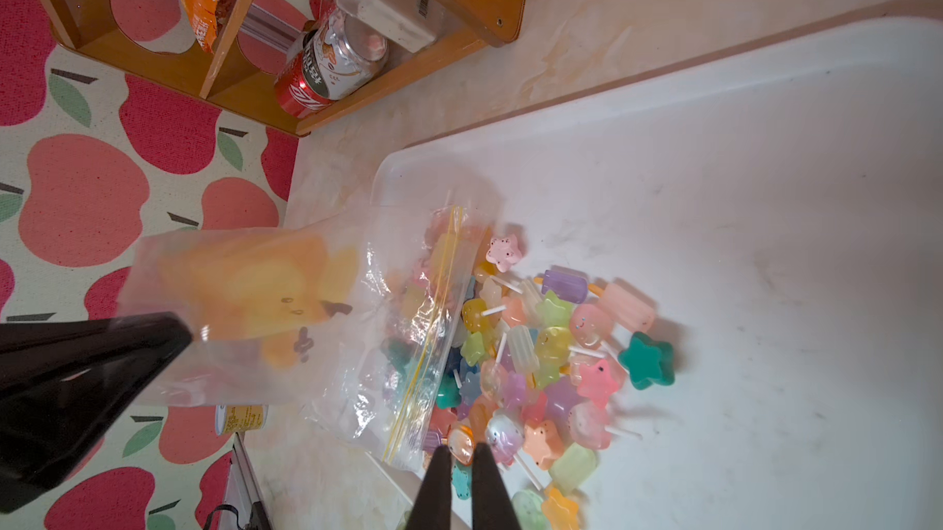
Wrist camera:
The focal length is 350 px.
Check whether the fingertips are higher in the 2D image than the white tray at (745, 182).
No.

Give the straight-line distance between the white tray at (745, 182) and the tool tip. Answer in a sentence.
The white tray is 15.7 centimetres away.

